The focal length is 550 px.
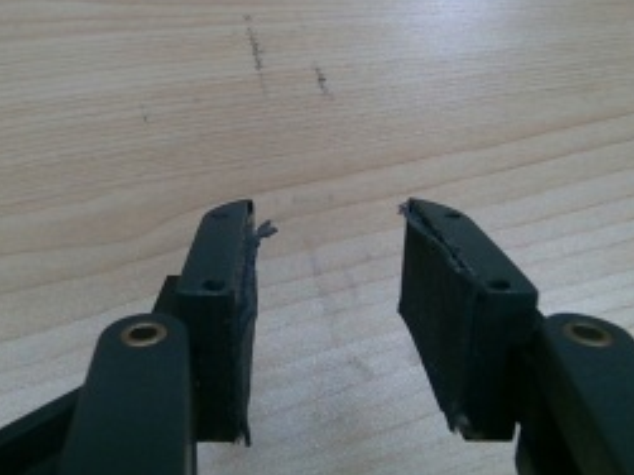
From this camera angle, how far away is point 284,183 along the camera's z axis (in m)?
0.173

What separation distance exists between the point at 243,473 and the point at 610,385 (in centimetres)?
9.3

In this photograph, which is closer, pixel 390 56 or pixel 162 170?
pixel 162 170

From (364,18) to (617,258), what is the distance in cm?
12.4

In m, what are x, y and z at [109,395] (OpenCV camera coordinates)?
(-0.024, 0.018, 0.061)

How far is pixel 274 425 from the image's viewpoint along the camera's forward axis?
13.8 cm

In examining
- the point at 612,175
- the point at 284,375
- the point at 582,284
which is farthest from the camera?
the point at 612,175

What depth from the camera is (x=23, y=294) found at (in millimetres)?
147

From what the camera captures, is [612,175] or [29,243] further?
[612,175]

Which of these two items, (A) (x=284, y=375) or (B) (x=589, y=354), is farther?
(A) (x=284, y=375)

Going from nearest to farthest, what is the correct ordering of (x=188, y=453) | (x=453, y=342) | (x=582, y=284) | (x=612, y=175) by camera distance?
1. (x=188, y=453)
2. (x=453, y=342)
3. (x=582, y=284)
4. (x=612, y=175)

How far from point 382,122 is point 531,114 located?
0.177 ft

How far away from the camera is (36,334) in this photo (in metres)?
0.142

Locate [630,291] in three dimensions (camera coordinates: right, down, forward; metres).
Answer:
(0.091, 0.016, 0.168)

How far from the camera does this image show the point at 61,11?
0.200 metres

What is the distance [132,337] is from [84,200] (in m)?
0.104

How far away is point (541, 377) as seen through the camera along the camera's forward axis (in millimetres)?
75

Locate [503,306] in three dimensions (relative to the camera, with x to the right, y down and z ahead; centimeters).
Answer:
(2.6, 0.9, 7.8)

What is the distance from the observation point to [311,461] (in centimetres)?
13.6

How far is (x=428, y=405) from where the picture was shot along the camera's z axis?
145 millimetres

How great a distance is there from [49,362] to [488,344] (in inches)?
4.44

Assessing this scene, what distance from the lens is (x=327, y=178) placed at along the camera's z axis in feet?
0.577
